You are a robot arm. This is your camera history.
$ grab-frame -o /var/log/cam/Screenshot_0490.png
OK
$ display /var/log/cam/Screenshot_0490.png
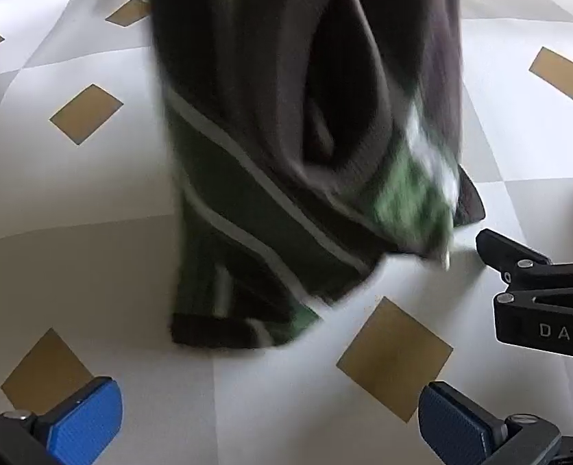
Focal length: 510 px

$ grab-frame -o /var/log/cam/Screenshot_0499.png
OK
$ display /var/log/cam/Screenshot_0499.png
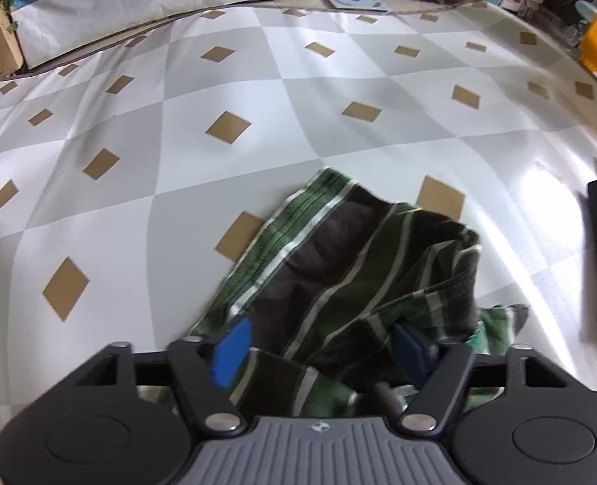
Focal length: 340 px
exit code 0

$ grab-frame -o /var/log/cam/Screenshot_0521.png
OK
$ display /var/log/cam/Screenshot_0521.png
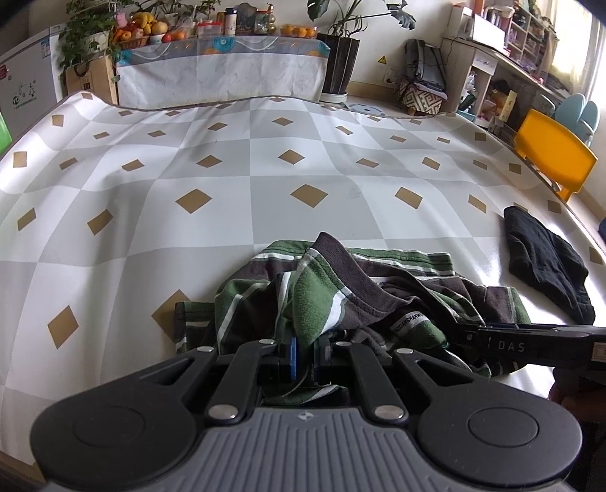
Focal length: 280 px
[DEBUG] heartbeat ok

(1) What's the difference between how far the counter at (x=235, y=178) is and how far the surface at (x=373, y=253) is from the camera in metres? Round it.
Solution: Roughly 0.09 metres.
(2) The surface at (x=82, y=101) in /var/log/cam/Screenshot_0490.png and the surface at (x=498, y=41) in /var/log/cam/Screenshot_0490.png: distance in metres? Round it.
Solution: Around 0.31 metres, point to point.
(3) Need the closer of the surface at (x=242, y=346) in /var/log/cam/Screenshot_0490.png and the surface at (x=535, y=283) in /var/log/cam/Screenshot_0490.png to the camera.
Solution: The surface at (x=535, y=283) in /var/log/cam/Screenshot_0490.png is closest.
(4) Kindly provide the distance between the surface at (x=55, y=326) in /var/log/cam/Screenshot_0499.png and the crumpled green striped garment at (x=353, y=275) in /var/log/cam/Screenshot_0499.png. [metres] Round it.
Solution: Approximately 0.25 metres.
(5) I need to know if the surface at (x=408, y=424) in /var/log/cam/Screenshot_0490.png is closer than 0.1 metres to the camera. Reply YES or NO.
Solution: NO
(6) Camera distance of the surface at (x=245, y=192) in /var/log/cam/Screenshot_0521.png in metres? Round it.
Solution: The depth is 0.40 metres.
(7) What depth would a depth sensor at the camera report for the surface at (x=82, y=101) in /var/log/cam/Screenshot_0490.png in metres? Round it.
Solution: 0.33 metres, roughly.
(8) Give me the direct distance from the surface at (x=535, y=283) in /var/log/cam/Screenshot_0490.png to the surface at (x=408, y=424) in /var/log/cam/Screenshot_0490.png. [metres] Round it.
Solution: That's roughly 0.08 metres.
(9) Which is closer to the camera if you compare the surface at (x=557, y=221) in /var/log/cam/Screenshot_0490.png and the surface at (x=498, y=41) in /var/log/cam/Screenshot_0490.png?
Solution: Going with the surface at (x=557, y=221) in /var/log/cam/Screenshot_0490.png.
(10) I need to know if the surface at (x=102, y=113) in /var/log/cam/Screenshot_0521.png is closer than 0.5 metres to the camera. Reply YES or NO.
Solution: NO
